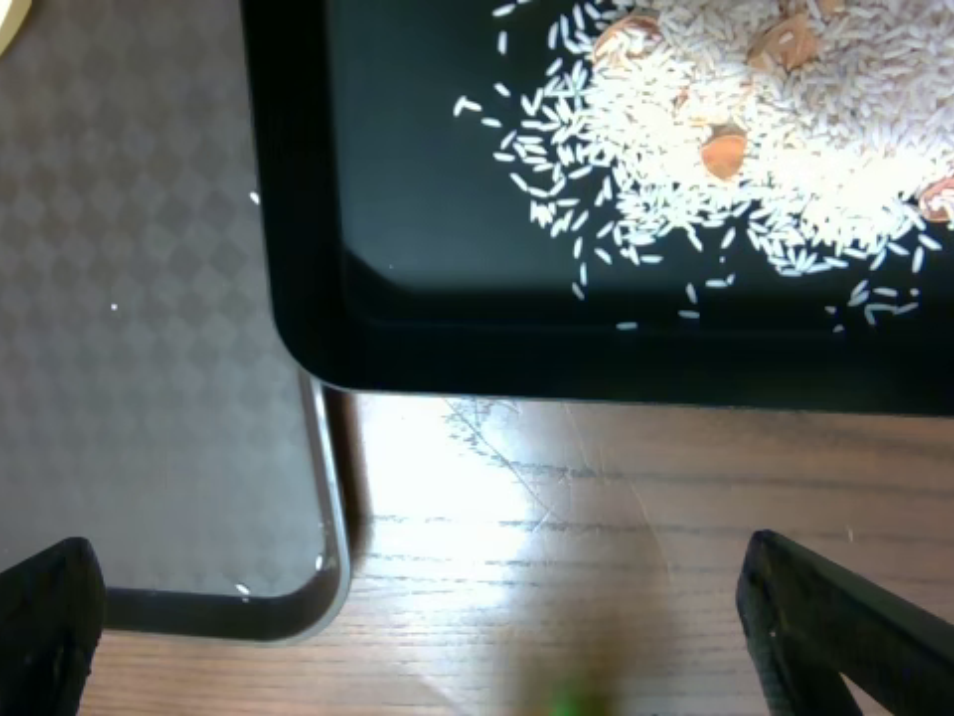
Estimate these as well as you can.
Query: Compute the lateral displacement of the black tray at (424, 305) from the center of the fingertips. Tell me briefly.
Result: Best guess: 5 mm right.
Query: By how much should the gripper move forward to bring its tips level with the black tray at (424, 305)? Tell me briefly.
Result: 140 mm forward.
